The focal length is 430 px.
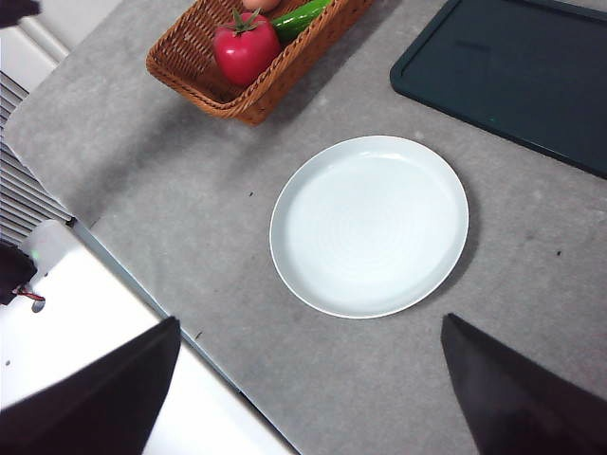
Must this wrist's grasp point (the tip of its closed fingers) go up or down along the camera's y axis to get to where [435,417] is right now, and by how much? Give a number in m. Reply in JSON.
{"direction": "down", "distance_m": 0.115}

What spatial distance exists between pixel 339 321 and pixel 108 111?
1.544ft

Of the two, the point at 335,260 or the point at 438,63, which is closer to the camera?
the point at 335,260

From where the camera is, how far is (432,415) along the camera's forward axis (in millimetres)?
326

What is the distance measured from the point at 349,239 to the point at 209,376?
7.21 inches

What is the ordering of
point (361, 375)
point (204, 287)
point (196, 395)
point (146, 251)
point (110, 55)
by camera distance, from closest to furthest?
1. point (361, 375)
2. point (196, 395)
3. point (204, 287)
4. point (146, 251)
5. point (110, 55)

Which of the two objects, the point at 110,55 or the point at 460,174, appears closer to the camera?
the point at 460,174

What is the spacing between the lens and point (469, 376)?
0.342 ft

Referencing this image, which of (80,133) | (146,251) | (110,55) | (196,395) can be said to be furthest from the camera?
(110,55)

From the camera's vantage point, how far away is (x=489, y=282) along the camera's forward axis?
35.2 cm

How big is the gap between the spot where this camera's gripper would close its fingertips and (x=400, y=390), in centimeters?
25.0

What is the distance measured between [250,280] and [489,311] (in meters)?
0.220

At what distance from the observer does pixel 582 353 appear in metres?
0.311

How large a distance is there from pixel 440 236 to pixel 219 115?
0.843 feet

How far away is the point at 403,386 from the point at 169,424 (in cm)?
21.5

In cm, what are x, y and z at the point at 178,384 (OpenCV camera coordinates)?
(-12.5, 14.9, 40.5)

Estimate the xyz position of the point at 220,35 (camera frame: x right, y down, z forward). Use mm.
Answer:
(-99, -209, 471)

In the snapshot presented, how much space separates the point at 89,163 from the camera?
586 mm

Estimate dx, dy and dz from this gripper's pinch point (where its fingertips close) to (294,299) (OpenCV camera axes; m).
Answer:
(-0.017, 0.039, 0.280)

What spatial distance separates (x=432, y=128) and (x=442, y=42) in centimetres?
10.9

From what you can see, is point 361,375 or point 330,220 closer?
point 361,375

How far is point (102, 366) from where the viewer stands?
0.092m

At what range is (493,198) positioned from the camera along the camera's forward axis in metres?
0.380

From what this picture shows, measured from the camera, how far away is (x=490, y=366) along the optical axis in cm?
9.4

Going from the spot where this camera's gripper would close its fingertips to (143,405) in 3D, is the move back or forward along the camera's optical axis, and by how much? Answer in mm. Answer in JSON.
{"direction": "back", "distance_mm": 23}

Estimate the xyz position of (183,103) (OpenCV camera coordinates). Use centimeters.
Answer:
(-17.0, -16.4, 57.3)

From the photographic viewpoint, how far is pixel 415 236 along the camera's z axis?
0.385 metres
